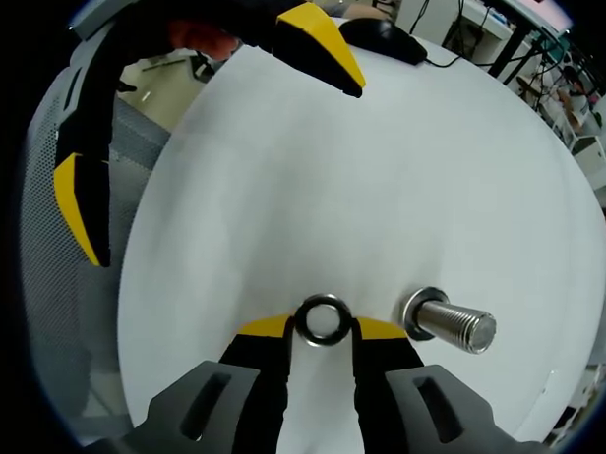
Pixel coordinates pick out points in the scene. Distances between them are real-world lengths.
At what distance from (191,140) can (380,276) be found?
0.190m

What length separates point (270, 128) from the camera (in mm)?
153

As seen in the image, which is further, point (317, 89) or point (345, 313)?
point (317, 89)

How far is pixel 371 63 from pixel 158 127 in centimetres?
23.1

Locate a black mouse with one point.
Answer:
[380,28]

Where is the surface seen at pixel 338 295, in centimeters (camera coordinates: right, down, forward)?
(2.2, 4.3, 12.4)

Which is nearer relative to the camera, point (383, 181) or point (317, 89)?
point (383, 181)

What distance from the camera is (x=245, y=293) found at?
0.423ft

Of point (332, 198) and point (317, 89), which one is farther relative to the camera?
point (317, 89)

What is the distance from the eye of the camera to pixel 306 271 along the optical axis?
0.129m

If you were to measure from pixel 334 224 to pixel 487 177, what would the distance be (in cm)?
15.4

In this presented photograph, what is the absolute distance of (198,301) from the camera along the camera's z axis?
13.0 cm

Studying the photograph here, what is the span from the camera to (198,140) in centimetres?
15.8

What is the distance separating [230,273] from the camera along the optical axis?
0.434 ft

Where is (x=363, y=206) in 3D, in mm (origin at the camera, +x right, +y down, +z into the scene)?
(40, -13, 135)

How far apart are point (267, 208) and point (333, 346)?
0.101m

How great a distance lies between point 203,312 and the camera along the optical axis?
12.8 centimetres

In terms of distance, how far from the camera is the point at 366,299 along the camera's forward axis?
0.402ft
